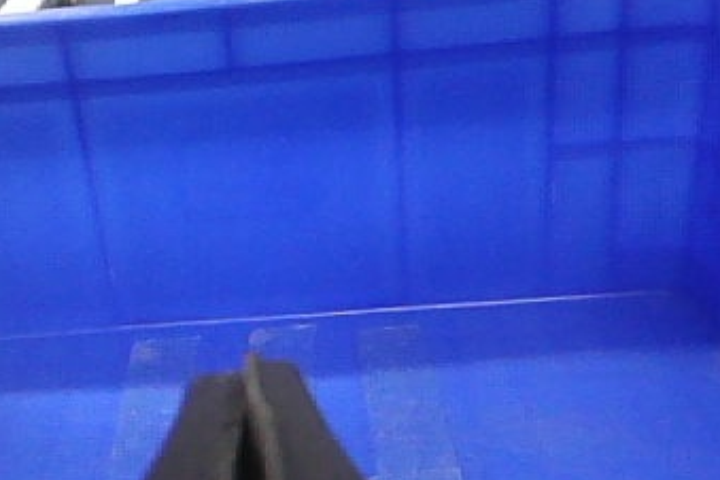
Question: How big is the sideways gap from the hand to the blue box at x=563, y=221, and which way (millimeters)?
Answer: 146 millimeters to the right

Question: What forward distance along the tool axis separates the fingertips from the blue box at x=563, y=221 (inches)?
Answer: roughly 13.1 inches

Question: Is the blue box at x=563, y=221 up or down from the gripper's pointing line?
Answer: down

